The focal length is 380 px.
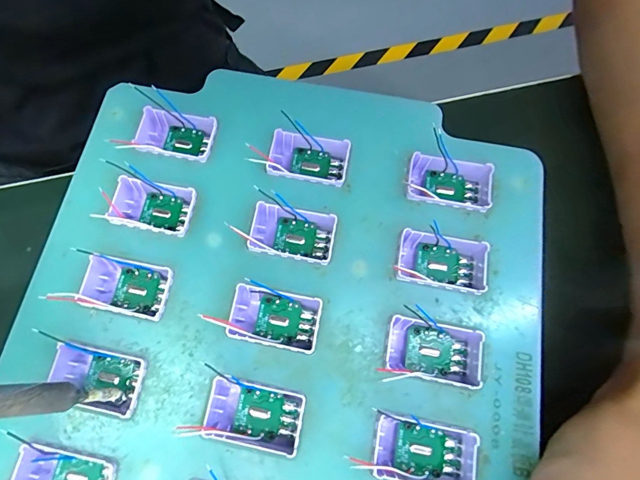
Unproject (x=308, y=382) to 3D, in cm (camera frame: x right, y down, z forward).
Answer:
(-0.4, 4.7, 12.7)

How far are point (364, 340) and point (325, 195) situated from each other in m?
0.06

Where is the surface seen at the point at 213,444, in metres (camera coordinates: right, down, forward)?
(-0.034, 0.065, 0.119)

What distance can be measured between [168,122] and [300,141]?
0.06 m

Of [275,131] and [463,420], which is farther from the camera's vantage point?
[275,131]

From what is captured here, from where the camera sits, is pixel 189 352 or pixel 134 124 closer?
pixel 189 352

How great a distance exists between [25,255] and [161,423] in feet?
0.35

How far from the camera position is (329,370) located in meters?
0.13

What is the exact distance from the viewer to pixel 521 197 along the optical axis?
0.502ft

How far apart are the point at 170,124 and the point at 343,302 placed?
0.10m

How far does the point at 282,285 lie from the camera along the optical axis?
13.8 centimetres

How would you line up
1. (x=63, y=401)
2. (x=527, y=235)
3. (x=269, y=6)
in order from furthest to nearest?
(x=269, y=6)
(x=527, y=235)
(x=63, y=401)

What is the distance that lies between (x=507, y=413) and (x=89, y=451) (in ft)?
0.44

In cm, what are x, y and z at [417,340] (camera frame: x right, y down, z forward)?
(3.4, 3.6, 14.2)

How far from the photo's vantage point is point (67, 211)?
13.9 centimetres

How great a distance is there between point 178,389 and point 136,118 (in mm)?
108

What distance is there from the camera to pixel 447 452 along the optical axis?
13.3cm

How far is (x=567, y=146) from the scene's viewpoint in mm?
207

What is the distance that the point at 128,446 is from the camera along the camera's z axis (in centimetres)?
11.7

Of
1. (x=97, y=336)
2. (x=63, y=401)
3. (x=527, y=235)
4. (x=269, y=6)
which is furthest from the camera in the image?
(x=269, y=6)

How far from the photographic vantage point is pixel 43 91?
0.31 metres

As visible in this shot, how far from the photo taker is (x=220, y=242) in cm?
14.1

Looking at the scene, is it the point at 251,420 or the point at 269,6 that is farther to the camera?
the point at 269,6
